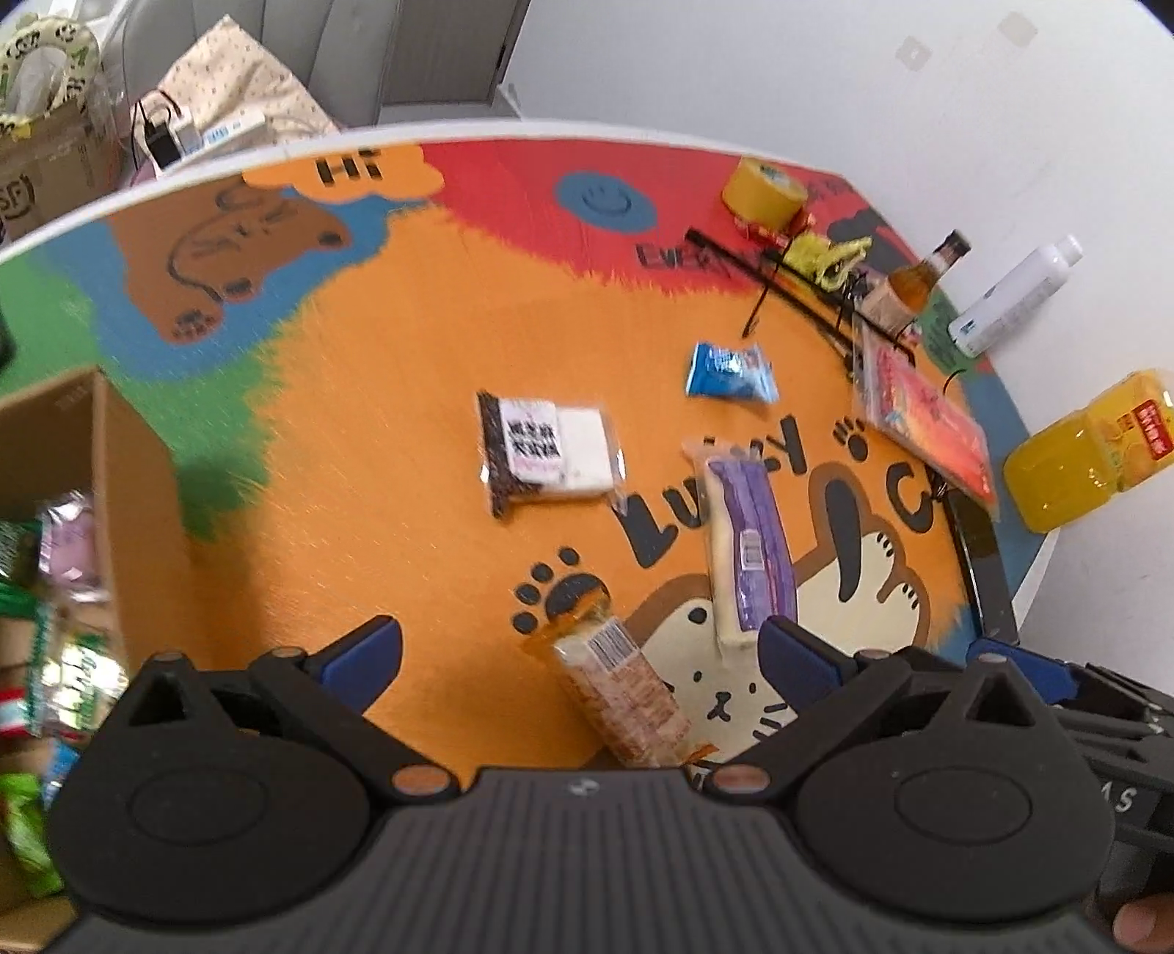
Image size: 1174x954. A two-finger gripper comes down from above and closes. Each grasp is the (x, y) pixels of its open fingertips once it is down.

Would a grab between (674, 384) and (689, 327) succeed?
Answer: No

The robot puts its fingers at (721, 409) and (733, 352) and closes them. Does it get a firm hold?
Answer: Yes

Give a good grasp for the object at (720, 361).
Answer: [[728, 418], [731, 347]]

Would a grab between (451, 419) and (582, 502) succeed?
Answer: No

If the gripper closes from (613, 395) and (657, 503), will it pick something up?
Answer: No

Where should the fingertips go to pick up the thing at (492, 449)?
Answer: [[515, 395], [575, 534]]

